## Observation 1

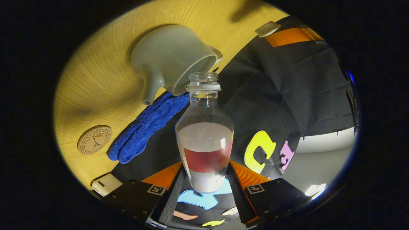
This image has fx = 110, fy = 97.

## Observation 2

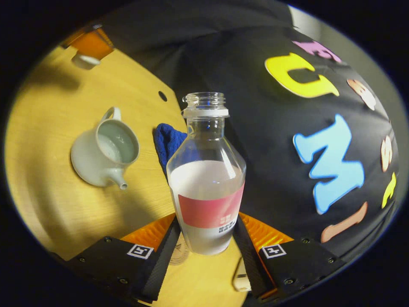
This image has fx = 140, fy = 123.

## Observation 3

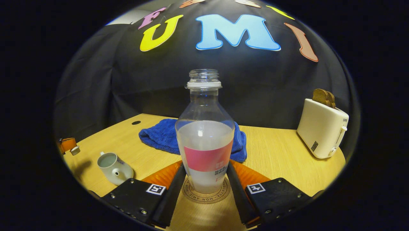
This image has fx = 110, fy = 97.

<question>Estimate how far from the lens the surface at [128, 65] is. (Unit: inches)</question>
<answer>18.0 inches</answer>
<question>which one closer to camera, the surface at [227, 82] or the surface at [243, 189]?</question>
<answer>the surface at [243, 189]</answer>
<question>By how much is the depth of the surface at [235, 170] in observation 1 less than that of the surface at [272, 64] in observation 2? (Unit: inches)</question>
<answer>13.5 inches</answer>
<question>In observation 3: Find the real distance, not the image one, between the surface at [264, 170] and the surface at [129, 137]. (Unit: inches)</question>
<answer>18.0 inches</answer>
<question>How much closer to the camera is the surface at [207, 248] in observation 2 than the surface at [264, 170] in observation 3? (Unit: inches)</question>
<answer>2.5 inches</answer>
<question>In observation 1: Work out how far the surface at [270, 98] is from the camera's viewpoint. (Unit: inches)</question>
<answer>22.0 inches</answer>
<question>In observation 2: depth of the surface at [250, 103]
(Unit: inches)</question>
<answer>18.6 inches</answer>
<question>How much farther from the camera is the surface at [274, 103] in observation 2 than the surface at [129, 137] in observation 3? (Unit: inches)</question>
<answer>4.9 inches</answer>
